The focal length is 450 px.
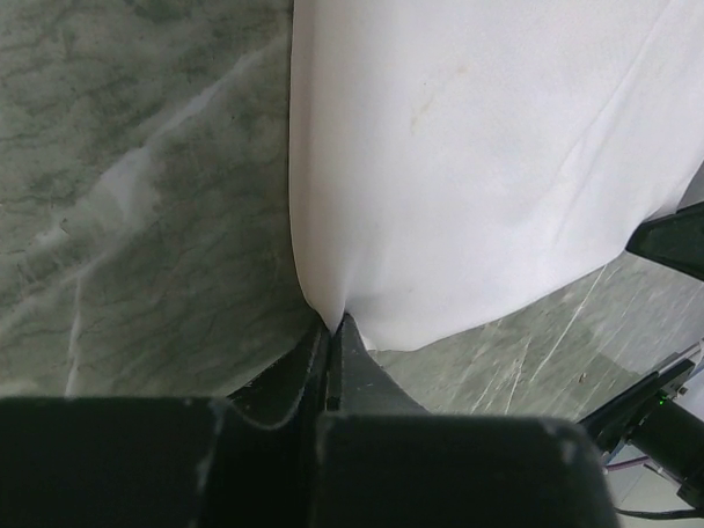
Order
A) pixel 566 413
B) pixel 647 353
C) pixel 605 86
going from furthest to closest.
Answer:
pixel 647 353 > pixel 566 413 > pixel 605 86

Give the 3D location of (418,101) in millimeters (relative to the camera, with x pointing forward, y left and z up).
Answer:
(121, -18, 43)

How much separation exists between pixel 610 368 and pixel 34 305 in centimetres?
39.8

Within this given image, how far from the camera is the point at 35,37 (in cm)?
7.8

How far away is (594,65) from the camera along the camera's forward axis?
15.2cm

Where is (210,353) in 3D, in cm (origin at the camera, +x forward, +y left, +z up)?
(13.3, 4.2, -2.6)

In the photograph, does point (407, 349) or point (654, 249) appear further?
point (654, 249)

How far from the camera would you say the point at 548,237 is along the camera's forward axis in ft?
0.610

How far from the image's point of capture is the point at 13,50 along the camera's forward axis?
0.078 m

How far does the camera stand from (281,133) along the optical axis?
4.42 inches

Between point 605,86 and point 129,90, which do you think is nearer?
point 129,90

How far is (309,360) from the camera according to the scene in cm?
10.0

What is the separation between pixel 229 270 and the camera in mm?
123

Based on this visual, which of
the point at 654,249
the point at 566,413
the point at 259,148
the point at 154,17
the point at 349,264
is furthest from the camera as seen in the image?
the point at 566,413

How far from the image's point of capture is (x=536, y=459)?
3.1cm

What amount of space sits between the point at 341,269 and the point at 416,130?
44 millimetres

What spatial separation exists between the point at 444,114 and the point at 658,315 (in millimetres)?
343

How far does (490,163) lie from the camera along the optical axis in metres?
0.146

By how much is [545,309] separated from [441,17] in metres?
0.179

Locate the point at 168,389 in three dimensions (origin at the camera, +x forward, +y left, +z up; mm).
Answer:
(131, 54, -37)

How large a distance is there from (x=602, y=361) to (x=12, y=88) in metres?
0.384

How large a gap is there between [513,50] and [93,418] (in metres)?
0.137

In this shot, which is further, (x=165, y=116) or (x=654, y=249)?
(x=654, y=249)
